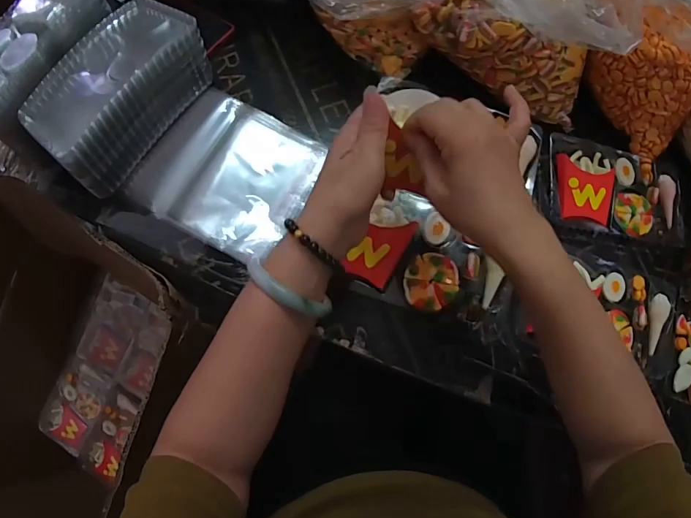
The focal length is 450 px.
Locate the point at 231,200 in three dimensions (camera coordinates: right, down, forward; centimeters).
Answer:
(-12.3, -6.3, 46.8)

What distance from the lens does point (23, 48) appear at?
1.191 ft

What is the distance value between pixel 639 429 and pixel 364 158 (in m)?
0.292

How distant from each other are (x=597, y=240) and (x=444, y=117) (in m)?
0.282

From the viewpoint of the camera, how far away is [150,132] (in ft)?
1.500

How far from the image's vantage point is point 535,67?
422 millimetres

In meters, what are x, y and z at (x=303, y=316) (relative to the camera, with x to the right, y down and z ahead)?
(-0.031, 0.042, 0.326)

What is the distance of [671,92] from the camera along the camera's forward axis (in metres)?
0.402

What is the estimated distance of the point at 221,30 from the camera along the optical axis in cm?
54.8

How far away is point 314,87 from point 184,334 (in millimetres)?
316

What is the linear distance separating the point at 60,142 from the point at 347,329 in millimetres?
369

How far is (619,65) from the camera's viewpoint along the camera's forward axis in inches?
16.30

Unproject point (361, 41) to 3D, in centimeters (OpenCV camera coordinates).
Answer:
(1.7, -25.4, 48.0)

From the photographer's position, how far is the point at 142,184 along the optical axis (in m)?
0.470

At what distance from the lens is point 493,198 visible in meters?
0.276

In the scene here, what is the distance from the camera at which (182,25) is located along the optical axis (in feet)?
1.370
